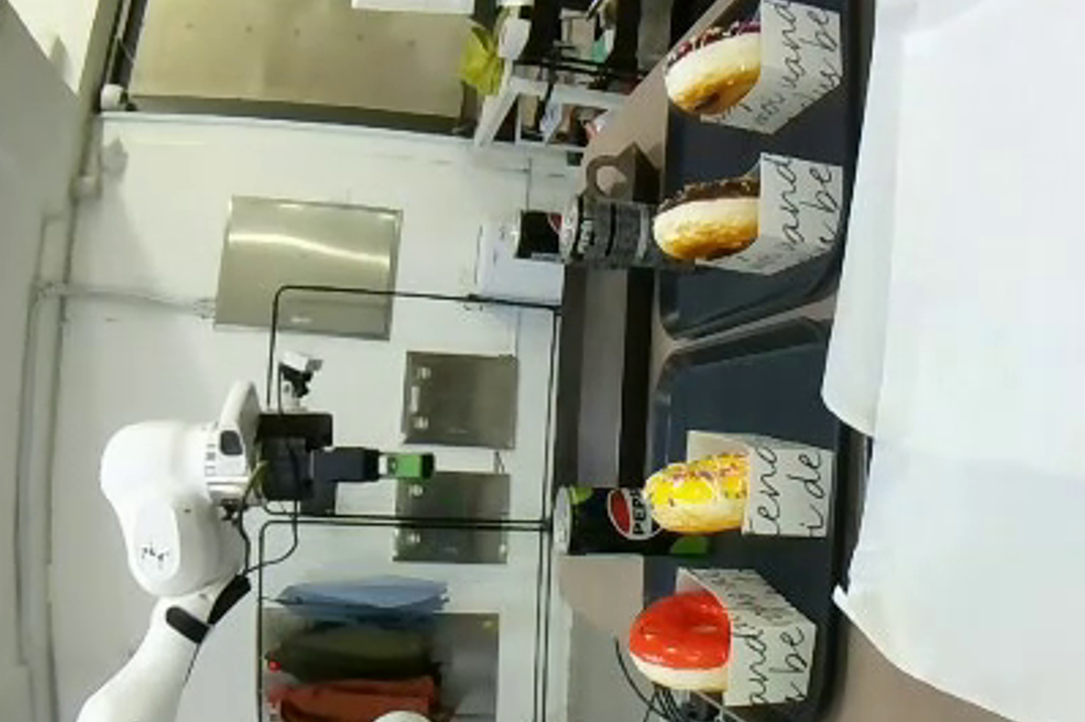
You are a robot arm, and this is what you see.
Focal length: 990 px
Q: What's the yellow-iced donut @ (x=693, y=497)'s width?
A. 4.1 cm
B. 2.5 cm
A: A
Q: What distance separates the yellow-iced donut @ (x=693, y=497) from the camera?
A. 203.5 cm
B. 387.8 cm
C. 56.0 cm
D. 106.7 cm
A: C
